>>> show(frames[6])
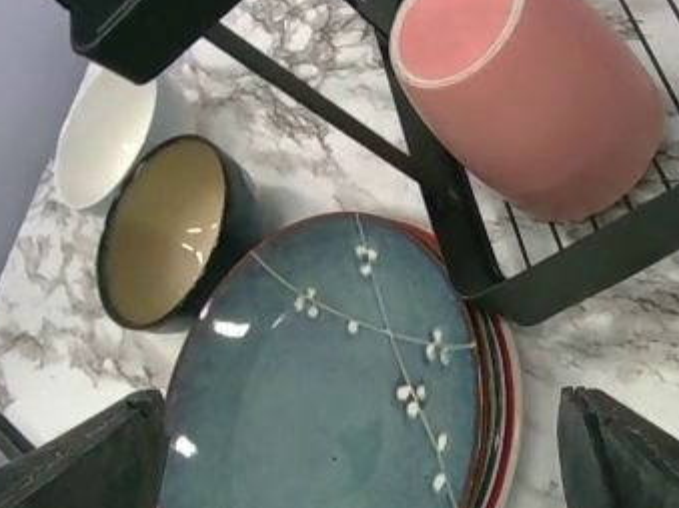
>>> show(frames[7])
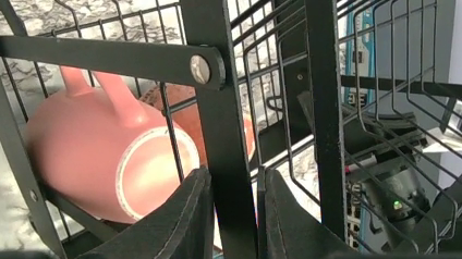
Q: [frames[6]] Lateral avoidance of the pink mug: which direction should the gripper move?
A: left
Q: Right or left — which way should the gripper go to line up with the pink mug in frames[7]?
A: left
